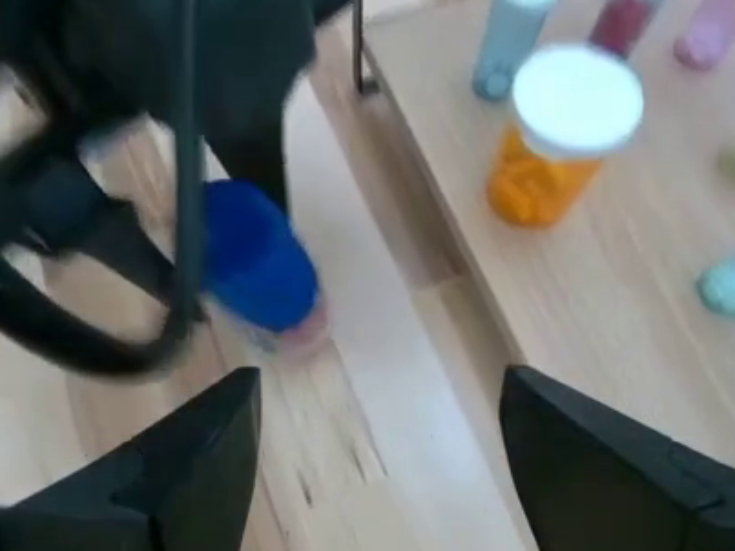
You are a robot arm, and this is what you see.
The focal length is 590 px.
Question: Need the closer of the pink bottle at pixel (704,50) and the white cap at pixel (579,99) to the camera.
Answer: The white cap

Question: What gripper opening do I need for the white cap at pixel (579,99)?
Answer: 4.5 centimeters

